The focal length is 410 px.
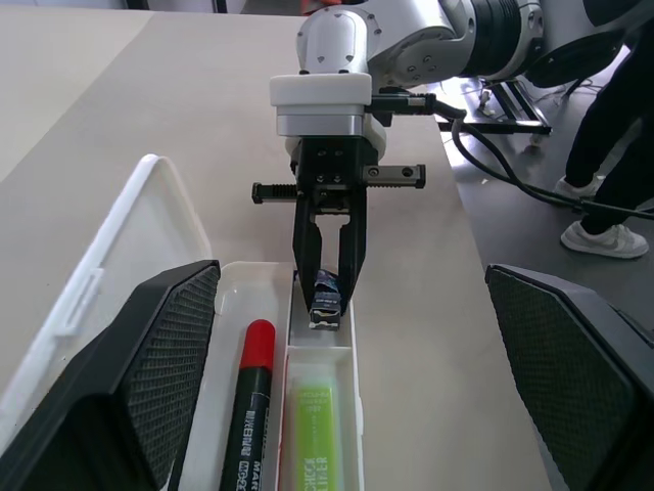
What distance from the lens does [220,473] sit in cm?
18.3

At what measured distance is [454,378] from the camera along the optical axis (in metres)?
0.212

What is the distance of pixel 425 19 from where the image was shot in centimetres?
23.0

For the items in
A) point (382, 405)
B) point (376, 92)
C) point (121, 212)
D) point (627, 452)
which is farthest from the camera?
point (376, 92)

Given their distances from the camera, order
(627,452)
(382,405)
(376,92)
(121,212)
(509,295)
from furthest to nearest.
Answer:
(376,92) > (382,405) > (121,212) > (509,295) > (627,452)

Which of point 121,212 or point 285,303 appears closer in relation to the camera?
point 121,212

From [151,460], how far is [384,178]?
0.590ft

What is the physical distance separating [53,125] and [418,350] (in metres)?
0.385

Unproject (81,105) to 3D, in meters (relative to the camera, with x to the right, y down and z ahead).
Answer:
(-0.249, -0.143, 0.400)

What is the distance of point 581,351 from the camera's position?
0.065 m

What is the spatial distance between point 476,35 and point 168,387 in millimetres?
272

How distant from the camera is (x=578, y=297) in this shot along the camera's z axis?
0.234ft

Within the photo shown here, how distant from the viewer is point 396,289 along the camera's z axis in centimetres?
24.9

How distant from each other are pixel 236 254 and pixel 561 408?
218 millimetres

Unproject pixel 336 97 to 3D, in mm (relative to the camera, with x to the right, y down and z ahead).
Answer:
(4, -73, 195)

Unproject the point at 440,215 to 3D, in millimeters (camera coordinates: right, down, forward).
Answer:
(84, -24, 298)

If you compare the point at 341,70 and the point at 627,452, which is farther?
the point at 341,70

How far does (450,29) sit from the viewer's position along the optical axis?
0.236 m

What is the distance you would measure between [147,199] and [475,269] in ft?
0.668

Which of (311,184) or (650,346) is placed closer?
(650,346)

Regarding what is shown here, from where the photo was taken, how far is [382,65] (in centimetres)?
24.7

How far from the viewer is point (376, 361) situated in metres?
0.217

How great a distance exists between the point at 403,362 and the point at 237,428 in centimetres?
9.1
